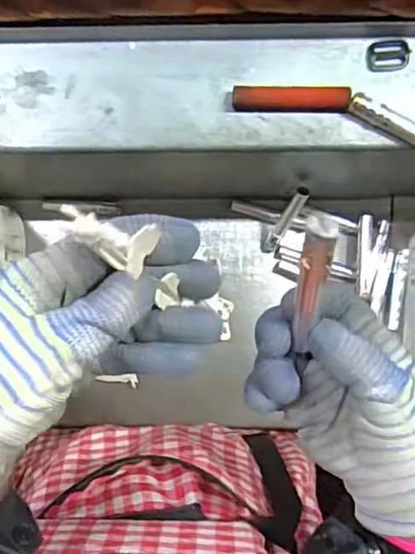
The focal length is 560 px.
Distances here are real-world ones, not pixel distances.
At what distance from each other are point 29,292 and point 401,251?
1.705 ft

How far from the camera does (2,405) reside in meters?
0.215

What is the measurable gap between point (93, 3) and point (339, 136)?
223 mm

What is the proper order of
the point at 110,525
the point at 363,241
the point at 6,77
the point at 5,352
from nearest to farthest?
the point at 5,352, the point at 110,525, the point at 6,77, the point at 363,241

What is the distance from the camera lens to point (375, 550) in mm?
333

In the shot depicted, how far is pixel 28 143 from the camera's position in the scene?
1.540 feet

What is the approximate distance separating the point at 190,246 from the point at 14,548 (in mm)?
162

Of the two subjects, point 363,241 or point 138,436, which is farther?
point 363,241

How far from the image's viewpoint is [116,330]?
24.0 cm

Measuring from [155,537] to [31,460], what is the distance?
283 millimetres

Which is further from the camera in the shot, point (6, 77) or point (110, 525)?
point (6, 77)

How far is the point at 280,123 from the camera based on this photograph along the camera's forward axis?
1.595 ft

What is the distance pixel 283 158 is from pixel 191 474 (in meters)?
0.354

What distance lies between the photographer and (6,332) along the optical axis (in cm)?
22.1

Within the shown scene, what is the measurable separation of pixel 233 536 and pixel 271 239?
374mm

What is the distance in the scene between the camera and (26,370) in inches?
8.64

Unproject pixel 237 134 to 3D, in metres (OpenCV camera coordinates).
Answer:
(0.022, -0.115, 0.482)

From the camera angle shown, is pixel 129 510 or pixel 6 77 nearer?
pixel 129 510

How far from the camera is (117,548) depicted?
320mm

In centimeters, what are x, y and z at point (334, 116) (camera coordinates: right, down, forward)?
(10.0, -12.8, 48.9)

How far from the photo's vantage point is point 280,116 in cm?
48.8

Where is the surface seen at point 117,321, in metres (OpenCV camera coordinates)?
(-0.040, 0.020, 0.239)

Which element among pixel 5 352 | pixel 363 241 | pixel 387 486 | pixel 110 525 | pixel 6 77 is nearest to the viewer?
pixel 5 352
